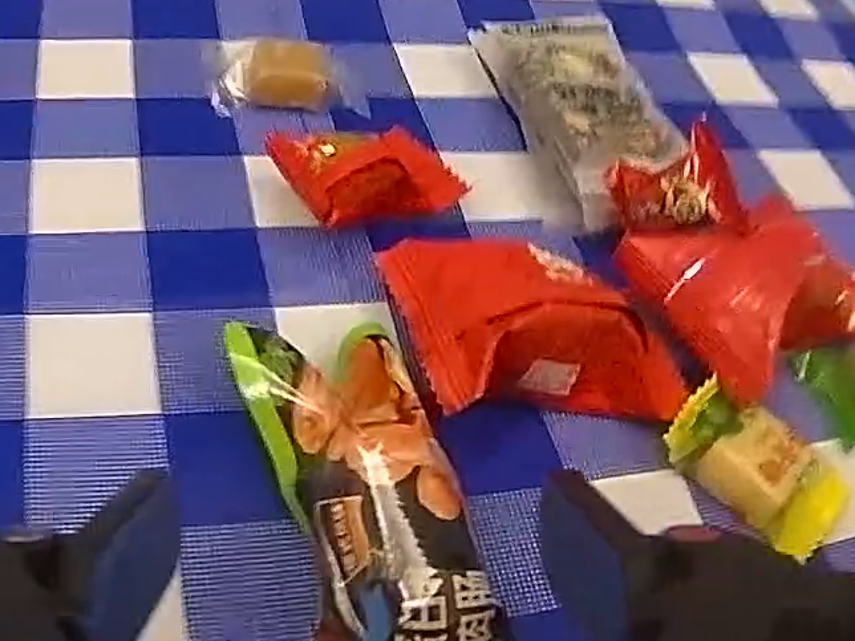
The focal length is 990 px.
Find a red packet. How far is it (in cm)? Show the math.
Location: (514, 321)
Edge pixels: (528, 401), (534, 246)
Apparent size = sqrt((534 - 528)**2 + (401 - 246)**2) = 155 px
Physical size ~ 3.4 cm
Distance from the camera = focal length * physical size / apparent size = 990 * 3.4 / 155 = 21.7 cm
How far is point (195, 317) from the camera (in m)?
0.22
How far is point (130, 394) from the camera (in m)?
0.20
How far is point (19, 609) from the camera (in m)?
0.08
